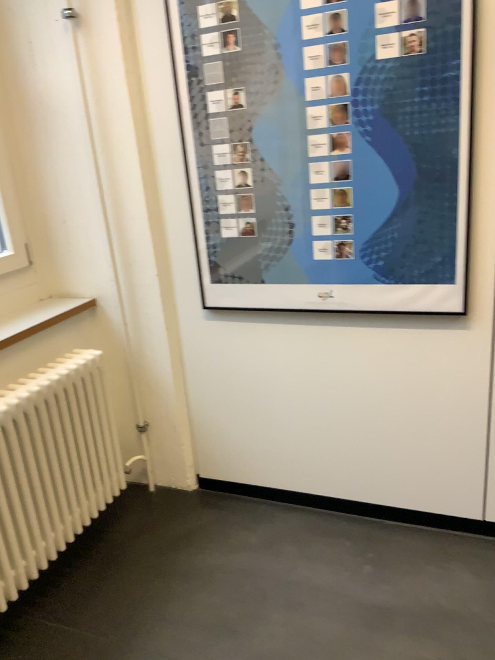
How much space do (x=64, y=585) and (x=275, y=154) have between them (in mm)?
1639

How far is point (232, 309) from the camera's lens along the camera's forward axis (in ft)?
6.68

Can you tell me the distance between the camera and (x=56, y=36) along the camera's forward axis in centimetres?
194

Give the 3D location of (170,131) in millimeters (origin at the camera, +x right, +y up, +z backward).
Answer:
(-264, 664, -1912)

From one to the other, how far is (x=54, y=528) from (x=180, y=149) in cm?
136

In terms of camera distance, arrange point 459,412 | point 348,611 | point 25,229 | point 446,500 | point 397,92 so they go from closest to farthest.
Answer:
point 397,92
point 348,611
point 459,412
point 446,500
point 25,229

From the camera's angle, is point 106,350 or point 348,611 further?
point 106,350

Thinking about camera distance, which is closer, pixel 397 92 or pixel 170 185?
pixel 397 92

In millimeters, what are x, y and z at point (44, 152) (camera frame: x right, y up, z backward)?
(-774, 652, -2105)

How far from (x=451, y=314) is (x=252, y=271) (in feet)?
2.22

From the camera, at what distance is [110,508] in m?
2.29

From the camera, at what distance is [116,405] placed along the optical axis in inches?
90.4

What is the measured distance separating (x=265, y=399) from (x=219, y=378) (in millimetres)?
202

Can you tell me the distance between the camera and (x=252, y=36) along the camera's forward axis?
5.54 feet

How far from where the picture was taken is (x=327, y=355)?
197 centimetres

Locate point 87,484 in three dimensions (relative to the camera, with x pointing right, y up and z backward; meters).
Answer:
(-0.58, -0.59, -2.00)

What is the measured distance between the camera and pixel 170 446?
235 cm

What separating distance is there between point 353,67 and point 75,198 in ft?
3.72

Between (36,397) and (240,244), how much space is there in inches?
33.0

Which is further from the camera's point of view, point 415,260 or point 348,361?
point 348,361

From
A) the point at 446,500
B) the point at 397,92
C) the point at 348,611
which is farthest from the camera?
the point at 446,500

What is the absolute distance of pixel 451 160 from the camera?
1.60 m

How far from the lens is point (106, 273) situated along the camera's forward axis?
2.19 metres
